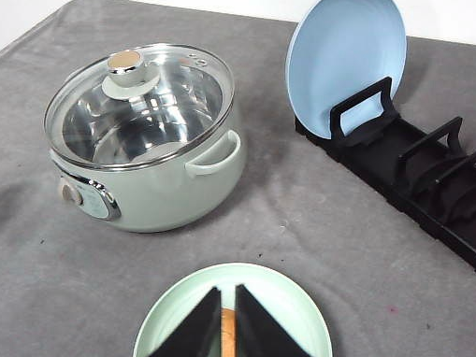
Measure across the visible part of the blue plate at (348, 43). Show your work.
Actual span ~ 18.7 cm
Opposite edges: (288, 93), (400, 18)
Span in pixels = sqrt((400 - 288)**2 + (93 - 18)**2) = 135 px
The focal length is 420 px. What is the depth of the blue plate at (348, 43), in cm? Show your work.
Distance = focal length * actual span / span in pixels = 420 * 18.7 / 135 = 58.2 cm
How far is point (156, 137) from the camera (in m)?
0.620
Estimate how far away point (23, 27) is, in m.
1.311
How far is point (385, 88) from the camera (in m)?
0.589
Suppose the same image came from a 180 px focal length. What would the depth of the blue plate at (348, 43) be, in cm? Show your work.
Distance = focal length * actual span / span in pixels = 180 * 18.7 / 135 = 24.9 cm
